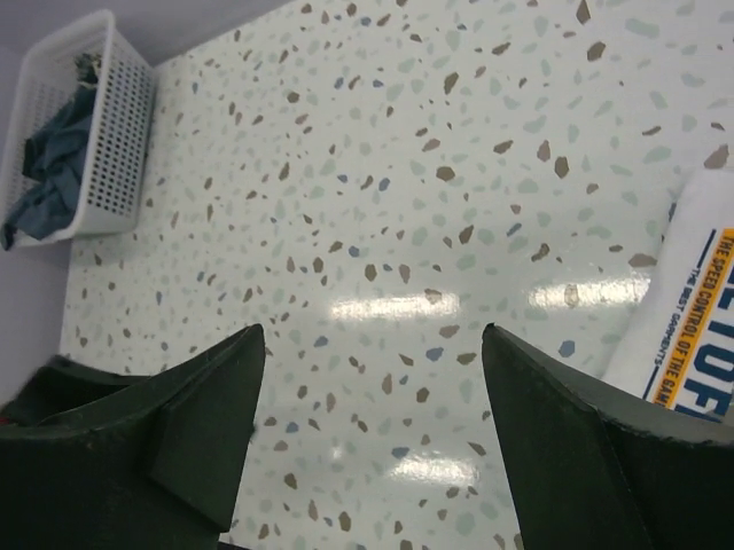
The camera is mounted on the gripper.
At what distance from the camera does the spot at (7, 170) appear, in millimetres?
733mm.

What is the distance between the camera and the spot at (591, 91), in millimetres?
409mm.

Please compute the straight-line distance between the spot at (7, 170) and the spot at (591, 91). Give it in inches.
34.1in.

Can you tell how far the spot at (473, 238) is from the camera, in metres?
0.441m.

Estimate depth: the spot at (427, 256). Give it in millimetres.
461mm.

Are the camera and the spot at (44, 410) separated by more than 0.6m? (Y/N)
N.

